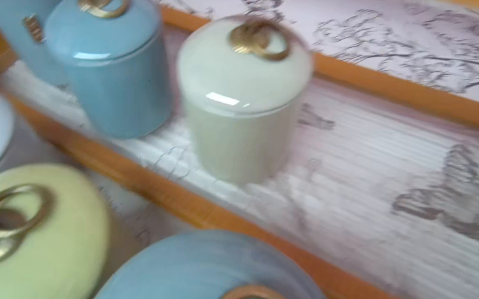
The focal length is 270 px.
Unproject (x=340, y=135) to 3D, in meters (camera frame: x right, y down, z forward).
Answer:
(0.086, -0.010, 0.251)

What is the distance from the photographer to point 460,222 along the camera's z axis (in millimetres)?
212

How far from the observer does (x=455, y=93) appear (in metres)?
0.282

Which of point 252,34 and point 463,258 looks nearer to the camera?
point 252,34

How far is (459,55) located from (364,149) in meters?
0.161

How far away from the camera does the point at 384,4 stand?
1.183 ft

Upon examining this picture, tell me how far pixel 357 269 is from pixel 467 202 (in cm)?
10.1

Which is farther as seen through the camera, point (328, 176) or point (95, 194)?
point (328, 176)

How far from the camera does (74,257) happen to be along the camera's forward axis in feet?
0.328

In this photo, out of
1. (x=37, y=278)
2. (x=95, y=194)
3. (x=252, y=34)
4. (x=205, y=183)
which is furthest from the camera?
(x=205, y=183)

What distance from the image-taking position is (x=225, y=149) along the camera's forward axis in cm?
17.0

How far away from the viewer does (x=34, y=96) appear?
26.2cm

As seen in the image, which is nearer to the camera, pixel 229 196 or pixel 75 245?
pixel 75 245

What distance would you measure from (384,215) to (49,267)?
21.4cm

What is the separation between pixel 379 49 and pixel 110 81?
0.895 ft

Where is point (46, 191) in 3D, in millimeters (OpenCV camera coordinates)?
(-85, 17, 111)

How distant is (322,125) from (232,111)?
5.31 inches

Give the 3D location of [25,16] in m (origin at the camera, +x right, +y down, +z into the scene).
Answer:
(-0.161, -0.093, 0.198)

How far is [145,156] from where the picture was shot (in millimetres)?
230

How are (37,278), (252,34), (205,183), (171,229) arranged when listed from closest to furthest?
(37,278)
(252,34)
(171,229)
(205,183)

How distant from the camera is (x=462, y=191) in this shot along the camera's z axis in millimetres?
225

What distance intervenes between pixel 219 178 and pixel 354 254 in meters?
0.108

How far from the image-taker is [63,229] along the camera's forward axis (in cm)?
10.3
